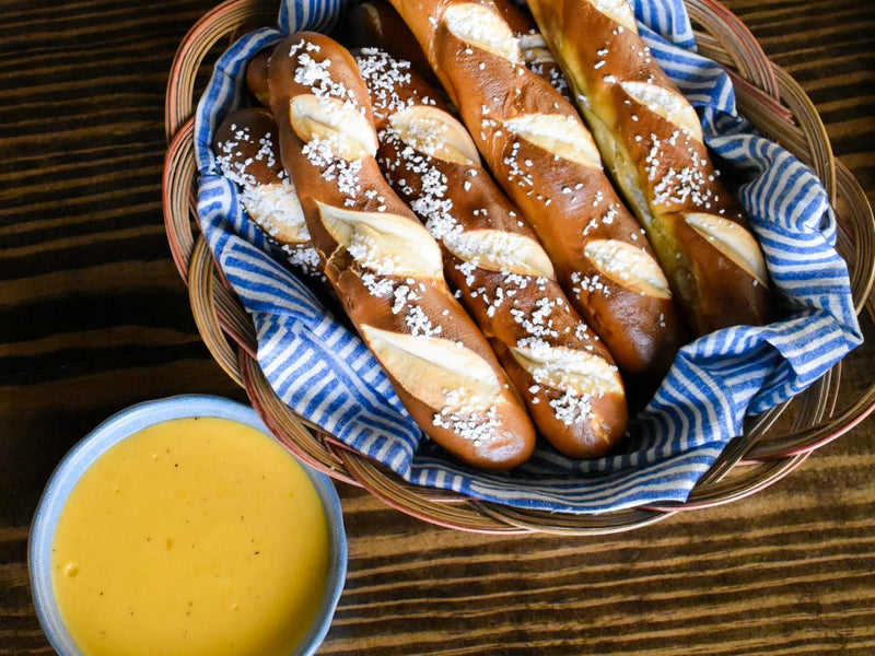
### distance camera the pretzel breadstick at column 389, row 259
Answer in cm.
About 42.0cm

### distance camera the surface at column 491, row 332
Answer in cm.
About 44.0cm

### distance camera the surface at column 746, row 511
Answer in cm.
About 46.9cm

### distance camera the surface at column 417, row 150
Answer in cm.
About 44.7cm

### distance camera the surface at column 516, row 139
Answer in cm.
About 44.7cm

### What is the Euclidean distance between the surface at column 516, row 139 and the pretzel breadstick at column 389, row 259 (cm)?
About 7.4cm

